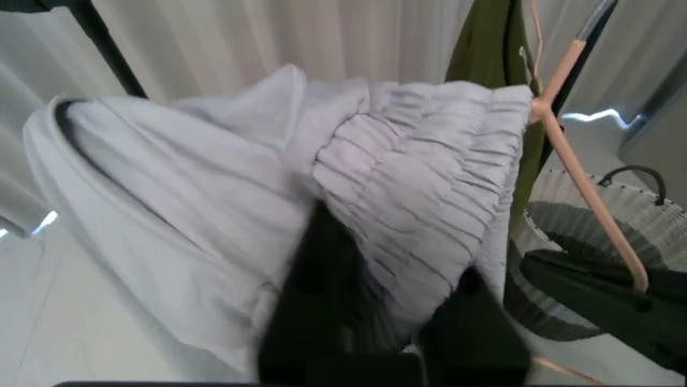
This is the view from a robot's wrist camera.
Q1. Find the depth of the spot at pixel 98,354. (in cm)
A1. approx. 122.9 centimetres

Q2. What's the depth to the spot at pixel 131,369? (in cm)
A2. approx. 119.2 centimetres

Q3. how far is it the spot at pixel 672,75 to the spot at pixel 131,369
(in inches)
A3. approx. 97.9 inches

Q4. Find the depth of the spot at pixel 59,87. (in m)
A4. approx. 1.158 metres

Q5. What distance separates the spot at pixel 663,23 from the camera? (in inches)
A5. approx. 54.9 inches

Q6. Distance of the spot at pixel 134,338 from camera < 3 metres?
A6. yes

